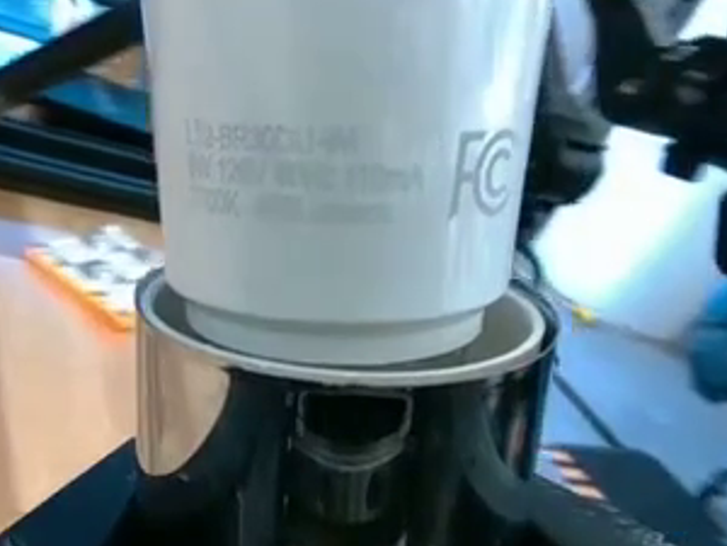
If I'm looking through this camera, how far away is the round silvery socket at pixel column 338, row 496 (millimetres)? No need to be exact.
=> 68 mm
which one is more distant pixel column 64, row 212 or pixel column 233, row 513
=> pixel column 64, row 212
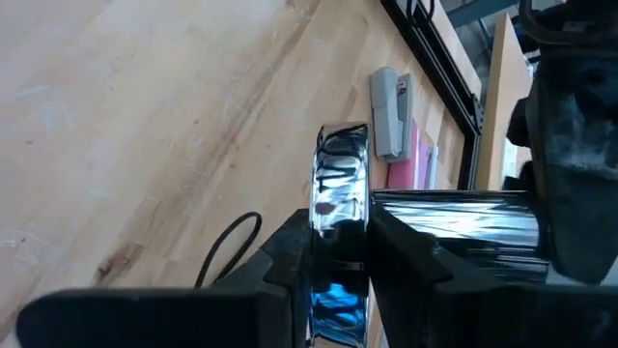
If I'm looking through this camera, how far away is the socket at pixel column 340, row 174 (millimetres)? No need to be exact.
=> 94 mm
which one is more distant pixel column 100, row 204 or pixel column 300, row 103
=> pixel column 300, row 103
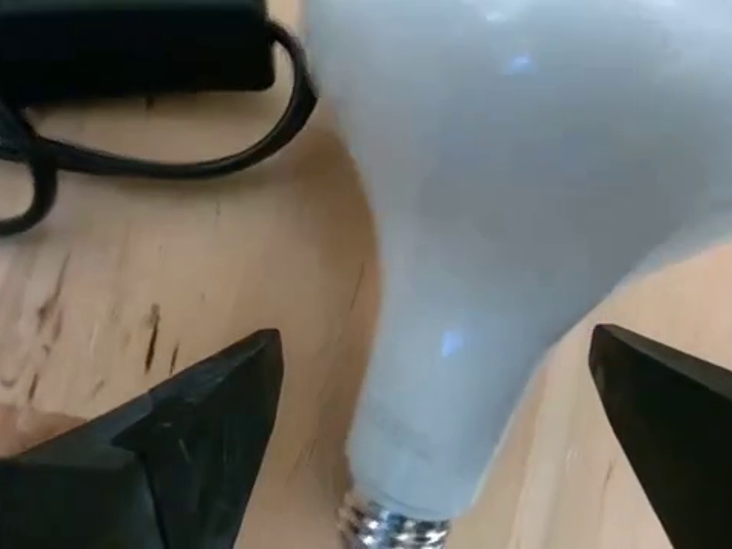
If I'm looking through this camera, how far away is pixel column 729, row 282 (millimetres)? No need to be exact.
=> 156 mm
which one is more distant pixel column 677, row 386 or pixel column 261, row 324
=> pixel column 261, row 324
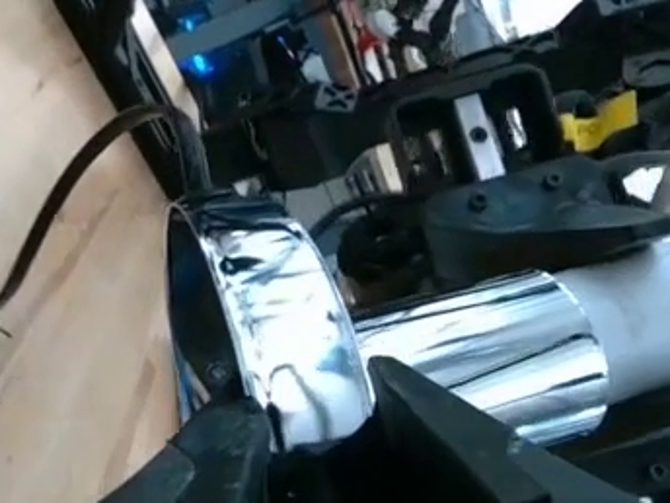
If I'm looking through this camera, how far away is the silvery socket at pixel column 261, row 332 (millimetres)? No need to be exact.
=> 94 mm
which one is more distant pixel column 347, row 94 or pixel column 125, row 342
=> pixel column 347, row 94
